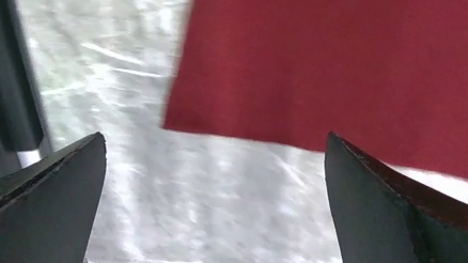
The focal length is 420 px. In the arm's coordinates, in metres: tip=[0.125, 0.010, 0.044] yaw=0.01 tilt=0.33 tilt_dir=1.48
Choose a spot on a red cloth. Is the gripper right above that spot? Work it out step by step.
Red cloth: at (376, 8)
Where the gripper would land: (213, 83)
Gap right in the image ≈ 0.066 m
Gap up in the image ≈ 0.034 m
Image right, in the arm's axes = (cos(yaw), sin(yaw)) = (cos(0.01), sin(0.01)) = (1.000, 0.010)
Image up, in the arm's axes = (-sin(yaw), cos(yaw)) = (-0.010, 1.000)
Move = gap right · image right + gap up · image up = 0.066 · (1.000, 0.010) + 0.034 · (-0.010, 1.000) = (0.066, 0.035) m
Goal = tip + move = (0.125, 0.010) + (0.066, 0.035) = (0.191, 0.045) m
Length of the move = √(0.066² + 0.035²) = 0.075 m
Lined up (within 0.02 m)? 0.075 ≥ 0.02, so no
